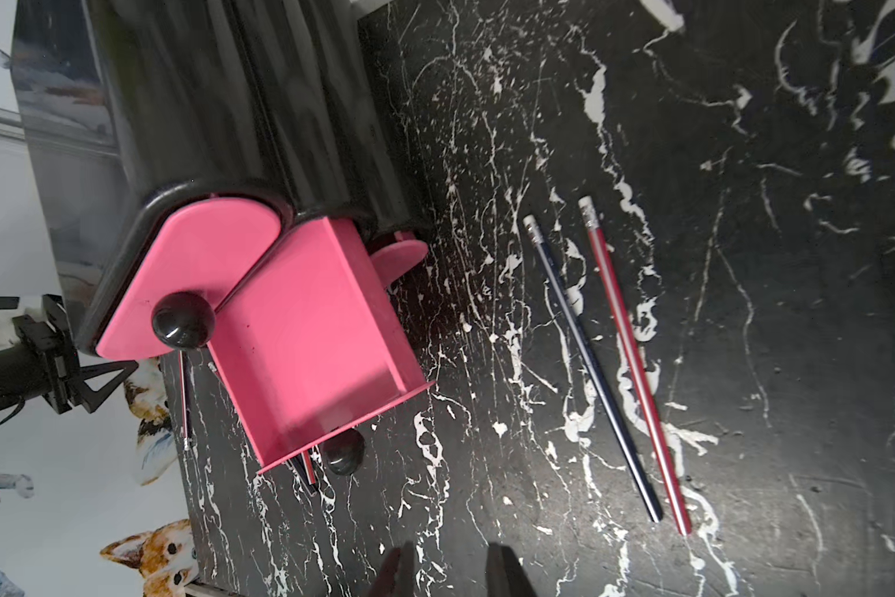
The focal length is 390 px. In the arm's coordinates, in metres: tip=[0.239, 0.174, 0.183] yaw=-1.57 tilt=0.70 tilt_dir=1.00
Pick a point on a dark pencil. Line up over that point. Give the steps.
Dark pencil: at (646, 492)
Spot straight below the gripper: (618, 410)
Gap right in the picture ~ 0.018 m
Gap up in the picture ~ -0.043 m
Picture right, in the arm's axes = (cos(yaw), sin(yaw)) = (cos(-1.57), sin(-1.57)) = (0.001, -1.000)
Picture up, in the arm's axes = (-sin(yaw), cos(yaw)) = (1.000, 0.001)
Move = gap right * picture right + gap up * picture up = 0.018 * (0.001, -1.000) + (-0.043) * (1.000, 0.001) = (-0.043, -0.018) m
Target = tip + move = (0.239, 0.174) + (-0.043, -0.018) = (0.196, 0.156) m
Length of the move = sqrt((-0.043)**2 + (-0.018)**2) = 0.047 m
Lined up to begin with (within 0.02 m)? 0.047 >= 0.02, so no
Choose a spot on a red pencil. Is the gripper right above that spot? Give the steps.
Red pencil: at (596, 237)
Spot straight below the gripper: (618, 410)
Gap right in the picture ~ -0.016 m
Gap up in the picture ~ 0.095 m
Picture right, in the arm's axes = (cos(yaw), sin(yaw)) = (cos(-1.57), sin(-1.57)) = (0.001, -1.000)
Picture up, in the arm's axes = (-sin(yaw), cos(yaw)) = (1.000, 0.001)
Move = gap right * picture right + gap up * picture up = -0.016 * (0.001, -1.000) + 0.095 * (1.000, 0.001) = (0.095, 0.016) m
Target = tip + move = (0.239, 0.174) + (0.095, 0.016) = (0.334, 0.190) m
Length of the move = sqrt(0.095**2 + 0.016**2) = 0.096 m
Lined up (within 0.02 m)? 0.096 >= 0.02, so no
